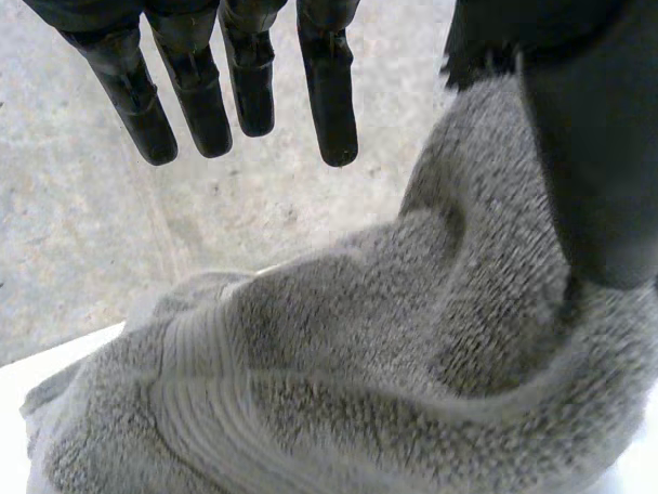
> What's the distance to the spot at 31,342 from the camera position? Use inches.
Depth: 21.7 in.
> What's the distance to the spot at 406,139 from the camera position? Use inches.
Depth: 34.9 in.
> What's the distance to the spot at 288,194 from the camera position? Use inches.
Depth: 29.4 in.
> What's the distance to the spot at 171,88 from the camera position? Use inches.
Depth: 25.1 in.
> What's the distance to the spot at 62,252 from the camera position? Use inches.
Depth: 22.4 in.
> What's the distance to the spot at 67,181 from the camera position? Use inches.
Depth: 22.5 in.
